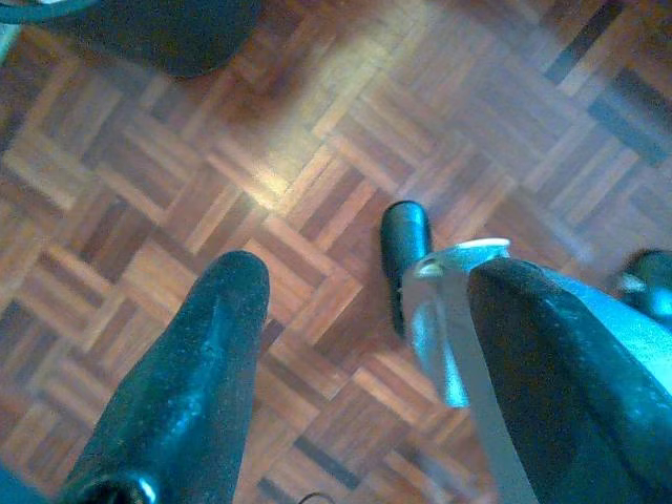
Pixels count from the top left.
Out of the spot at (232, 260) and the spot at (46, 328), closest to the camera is the spot at (232, 260).
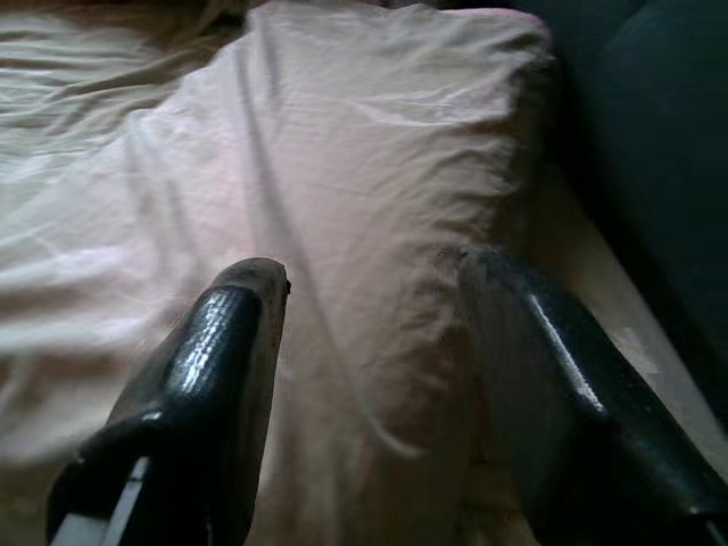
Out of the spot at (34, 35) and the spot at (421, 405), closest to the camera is the spot at (421, 405).
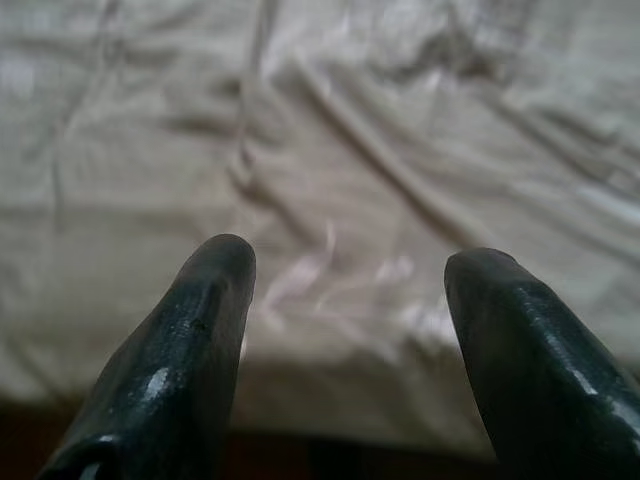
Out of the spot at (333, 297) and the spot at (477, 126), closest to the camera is the spot at (333, 297).
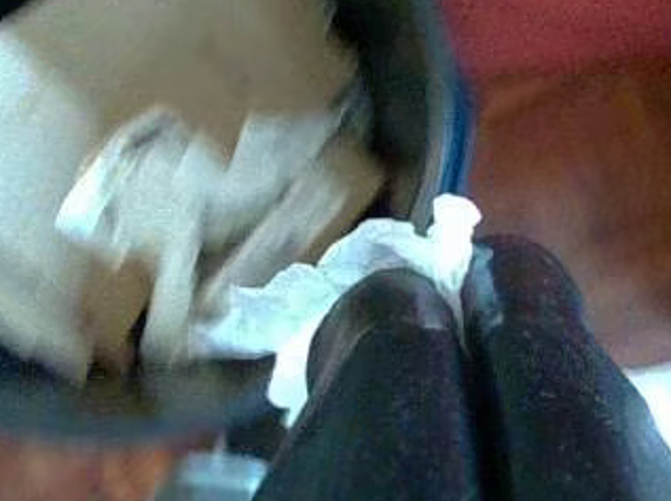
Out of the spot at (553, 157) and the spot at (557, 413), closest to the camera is the spot at (557, 413).
